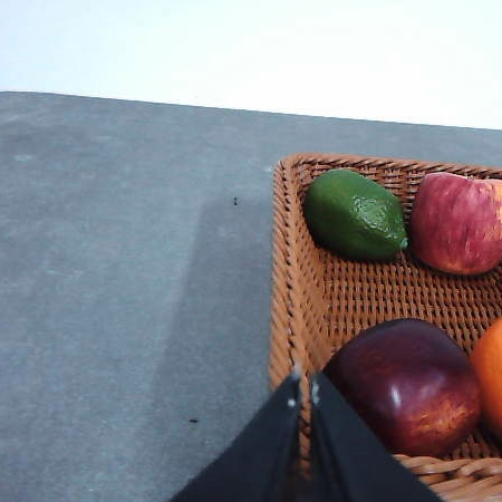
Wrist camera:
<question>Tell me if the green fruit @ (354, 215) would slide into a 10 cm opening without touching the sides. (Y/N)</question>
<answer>Y</answer>
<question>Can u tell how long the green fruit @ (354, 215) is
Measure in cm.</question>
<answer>~8.4 cm</answer>
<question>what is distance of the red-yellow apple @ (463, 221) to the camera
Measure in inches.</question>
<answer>~13.1 in</answer>
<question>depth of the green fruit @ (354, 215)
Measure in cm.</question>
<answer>~35.0 cm</answer>
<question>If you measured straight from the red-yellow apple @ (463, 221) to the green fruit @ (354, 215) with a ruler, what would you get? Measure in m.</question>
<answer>~0.072 m</answer>
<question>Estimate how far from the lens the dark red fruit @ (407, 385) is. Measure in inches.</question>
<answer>~7.8 in</answer>
